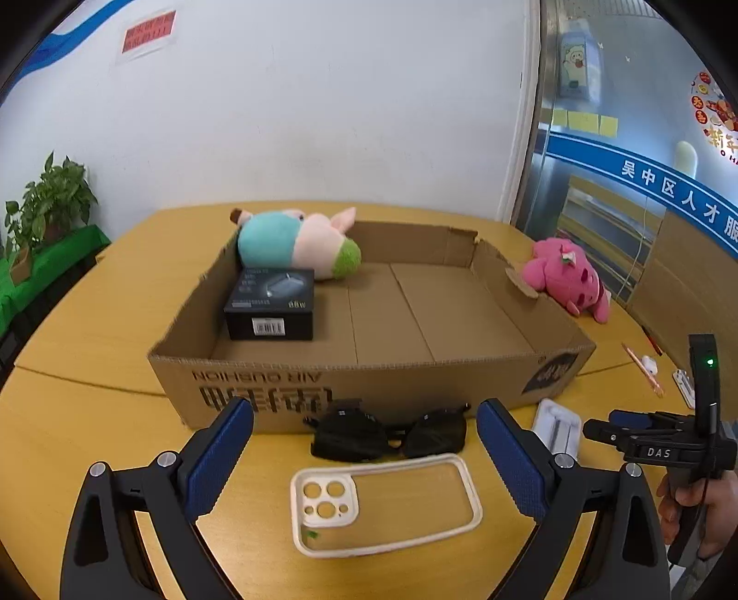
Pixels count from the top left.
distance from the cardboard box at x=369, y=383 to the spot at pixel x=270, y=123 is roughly 88.0 cm
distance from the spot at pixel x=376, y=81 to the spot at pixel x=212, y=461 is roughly 99.5 cm
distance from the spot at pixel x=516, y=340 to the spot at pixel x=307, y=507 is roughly 34.7 cm
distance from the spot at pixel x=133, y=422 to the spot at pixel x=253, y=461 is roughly 14.1 cm
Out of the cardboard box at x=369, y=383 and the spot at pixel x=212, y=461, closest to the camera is the spot at pixel x=212, y=461.
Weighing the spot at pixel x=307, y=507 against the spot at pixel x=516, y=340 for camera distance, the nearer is the spot at pixel x=307, y=507.
